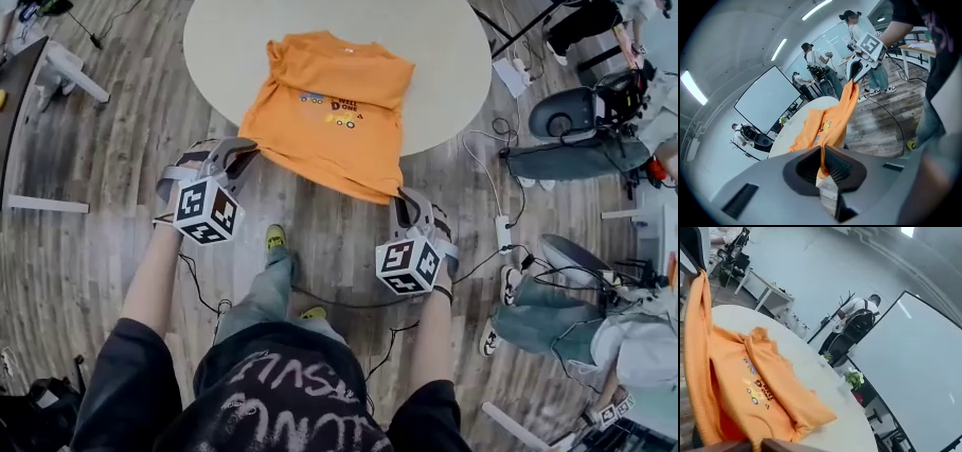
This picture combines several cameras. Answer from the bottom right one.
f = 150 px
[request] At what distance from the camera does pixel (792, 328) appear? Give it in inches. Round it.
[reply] The depth is 144in.
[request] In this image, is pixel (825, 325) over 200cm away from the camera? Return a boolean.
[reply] true
